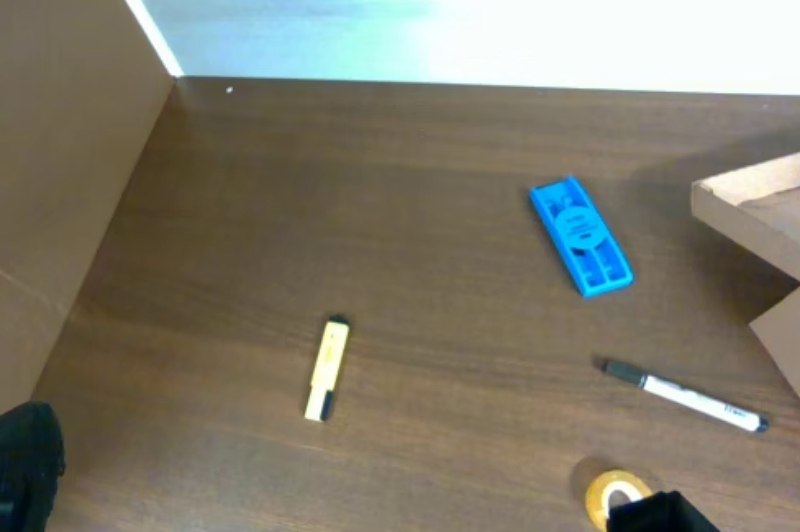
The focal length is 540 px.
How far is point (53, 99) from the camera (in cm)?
65.1
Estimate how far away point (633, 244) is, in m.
0.601
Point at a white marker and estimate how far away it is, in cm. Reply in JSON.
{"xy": [661, 387], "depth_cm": 51.9}
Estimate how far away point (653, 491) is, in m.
0.485
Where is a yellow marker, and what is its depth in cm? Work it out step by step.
Pixel: (336, 328)
Edge pixels: (315, 420), (338, 316)
Apparent size = √((338 - 315)² + (420 - 316)²) = 107 px
Real size ≈ 11.7 cm
Distance = focal length · real size / apparent size = 540 · 11.7 / 107 = 59.0 cm
